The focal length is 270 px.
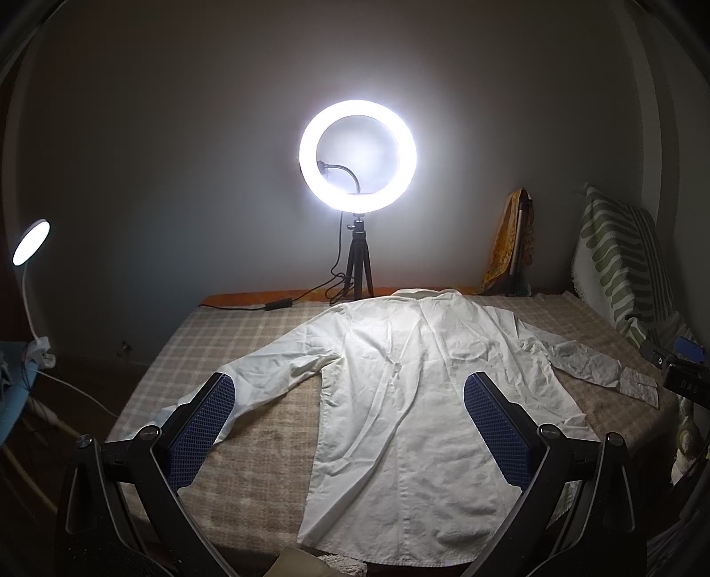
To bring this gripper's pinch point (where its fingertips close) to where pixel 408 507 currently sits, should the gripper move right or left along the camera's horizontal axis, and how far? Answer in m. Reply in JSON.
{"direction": "right", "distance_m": 0.065}

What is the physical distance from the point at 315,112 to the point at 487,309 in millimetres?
638

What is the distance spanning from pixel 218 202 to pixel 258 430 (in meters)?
0.547

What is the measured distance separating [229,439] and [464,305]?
57.4 cm

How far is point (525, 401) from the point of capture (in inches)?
14.31

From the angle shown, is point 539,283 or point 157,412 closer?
point 157,412

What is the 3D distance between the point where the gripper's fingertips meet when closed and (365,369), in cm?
33.4

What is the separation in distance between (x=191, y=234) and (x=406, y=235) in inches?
23.03

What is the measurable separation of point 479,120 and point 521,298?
1.728 feet

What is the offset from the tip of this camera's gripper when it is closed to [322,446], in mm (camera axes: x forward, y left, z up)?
(185, 37, -163)

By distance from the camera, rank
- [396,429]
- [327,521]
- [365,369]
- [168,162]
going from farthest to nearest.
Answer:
[168,162], [365,369], [396,429], [327,521]

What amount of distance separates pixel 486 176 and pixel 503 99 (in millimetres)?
246

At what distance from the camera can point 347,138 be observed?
21.24 inches

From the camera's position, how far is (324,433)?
0.335 meters

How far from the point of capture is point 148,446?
5.5 centimetres

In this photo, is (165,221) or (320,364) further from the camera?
(165,221)

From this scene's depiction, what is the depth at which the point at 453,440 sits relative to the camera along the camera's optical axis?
1.049 feet

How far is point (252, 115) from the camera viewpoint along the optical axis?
1.692ft

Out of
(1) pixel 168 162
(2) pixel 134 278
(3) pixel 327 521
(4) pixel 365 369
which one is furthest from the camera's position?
(2) pixel 134 278

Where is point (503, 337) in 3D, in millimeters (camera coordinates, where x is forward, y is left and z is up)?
(516, -327, -90)

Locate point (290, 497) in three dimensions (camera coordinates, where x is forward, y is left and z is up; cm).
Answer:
(25.0, 7.1, -23.7)

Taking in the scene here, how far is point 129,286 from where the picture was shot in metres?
0.696

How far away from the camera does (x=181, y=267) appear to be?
685 mm

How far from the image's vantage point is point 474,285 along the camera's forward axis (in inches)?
30.80

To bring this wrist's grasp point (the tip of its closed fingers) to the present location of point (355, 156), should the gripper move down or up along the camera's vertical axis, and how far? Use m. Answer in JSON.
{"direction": "up", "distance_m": 0.346}

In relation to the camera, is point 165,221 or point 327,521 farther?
point 165,221

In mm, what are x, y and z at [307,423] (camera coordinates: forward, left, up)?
(357, 62, -184)
